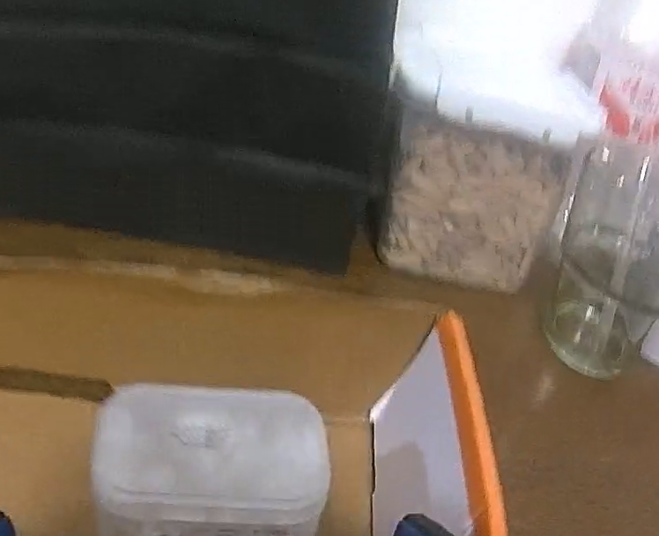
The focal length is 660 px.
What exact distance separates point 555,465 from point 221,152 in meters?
0.241

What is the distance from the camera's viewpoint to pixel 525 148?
34.6cm

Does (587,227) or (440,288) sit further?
(440,288)

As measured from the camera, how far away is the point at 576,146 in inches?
13.37

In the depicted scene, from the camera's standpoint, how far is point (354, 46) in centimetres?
31.6

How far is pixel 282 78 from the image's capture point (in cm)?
33.4

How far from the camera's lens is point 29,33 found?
1.078 ft

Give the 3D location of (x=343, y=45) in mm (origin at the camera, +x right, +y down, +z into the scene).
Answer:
(10, -112, 317)

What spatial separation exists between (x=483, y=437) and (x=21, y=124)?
12.32 inches

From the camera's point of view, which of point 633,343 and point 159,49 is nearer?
point 159,49

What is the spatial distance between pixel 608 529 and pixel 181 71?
315mm

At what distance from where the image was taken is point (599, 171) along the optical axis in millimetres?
355

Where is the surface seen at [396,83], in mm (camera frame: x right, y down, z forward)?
(37, -97, 334)

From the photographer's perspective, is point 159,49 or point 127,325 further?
point 159,49

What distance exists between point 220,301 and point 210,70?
0.147 m

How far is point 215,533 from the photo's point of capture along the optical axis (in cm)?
16.4

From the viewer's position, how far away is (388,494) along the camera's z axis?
0.249m

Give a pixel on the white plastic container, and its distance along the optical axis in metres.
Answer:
(211,506), 0.163 metres
